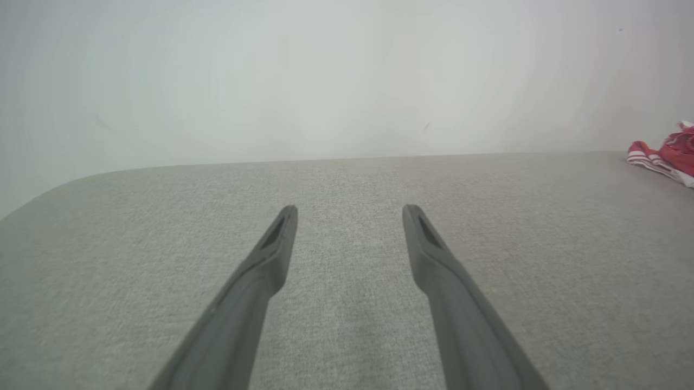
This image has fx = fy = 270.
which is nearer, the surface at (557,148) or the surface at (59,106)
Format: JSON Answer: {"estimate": "surface at (59,106)"}
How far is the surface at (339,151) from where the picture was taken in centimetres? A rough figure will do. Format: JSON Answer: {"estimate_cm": 53}
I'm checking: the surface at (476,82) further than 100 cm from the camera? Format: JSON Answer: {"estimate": false}
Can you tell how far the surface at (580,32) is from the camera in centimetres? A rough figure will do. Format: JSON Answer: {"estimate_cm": 48}
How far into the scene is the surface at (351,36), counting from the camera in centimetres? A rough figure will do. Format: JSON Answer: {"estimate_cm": 43}
